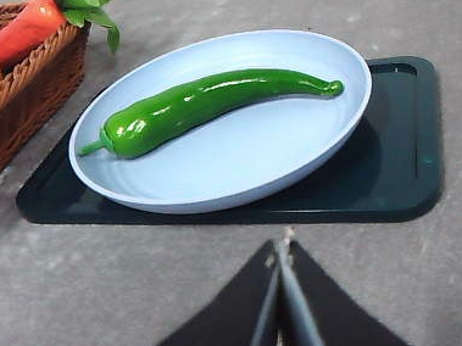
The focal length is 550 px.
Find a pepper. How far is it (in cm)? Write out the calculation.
Location: (163, 116)
Endpoints: (99, 138), (309, 74)
Span in pixels = √((309 − 99)² + (138 − 74)²) = 220 px
Real span ≈ 14.4 cm
Distance = focal length × real span / span in pixels = 550 × 14.4 / 220 = 36.0 cm
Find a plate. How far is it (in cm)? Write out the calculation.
Location: (255, 150)
Endpoints: (72, 165), (371, 80)
Span in pixels = √((371 − 72)² + (165 − 80)²) = 311 px
Real span ≈ 18.6 cm
Distance = focal length × real span / span in pixels = 550 × 18.6 / 311 = 32.9 cm
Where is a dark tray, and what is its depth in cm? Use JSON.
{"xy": [383, 177], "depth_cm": 31.0}
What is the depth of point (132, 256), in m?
0.302
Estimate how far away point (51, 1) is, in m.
0.446
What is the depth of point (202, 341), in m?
0.083
